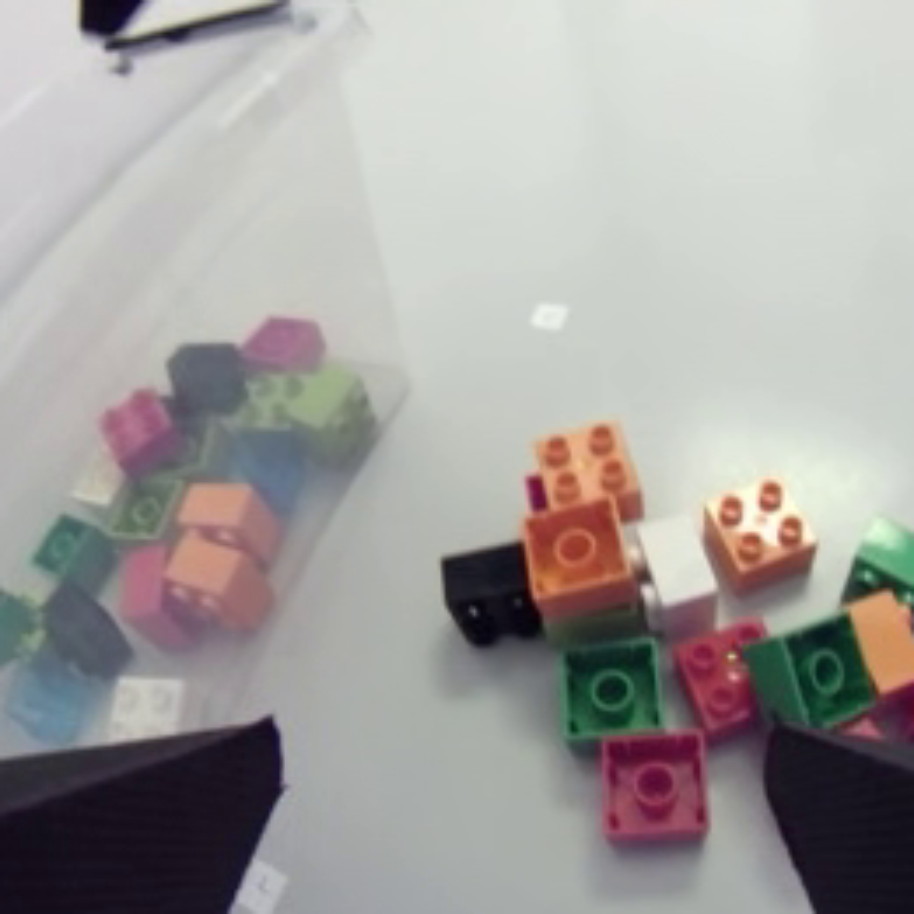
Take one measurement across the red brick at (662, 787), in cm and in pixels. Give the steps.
True size ≈ 3.2 cm
Opposite edges: (604, 791), (706, 785)
Apparent size = √((706 − 604)² + (791 − 785)²) = 102 px
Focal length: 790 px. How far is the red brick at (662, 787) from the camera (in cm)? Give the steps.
Depth = focal length × true size / apparent size = 790 × 3.2 / 102 = 24.8 cm
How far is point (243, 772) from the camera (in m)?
0.09
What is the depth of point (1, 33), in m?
0.44
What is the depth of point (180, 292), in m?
0.20
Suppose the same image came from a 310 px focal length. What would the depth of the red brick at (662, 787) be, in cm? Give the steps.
Depth = focal length × true size / apparent size = 310 × 3.2 / 102 = 9.7 cm
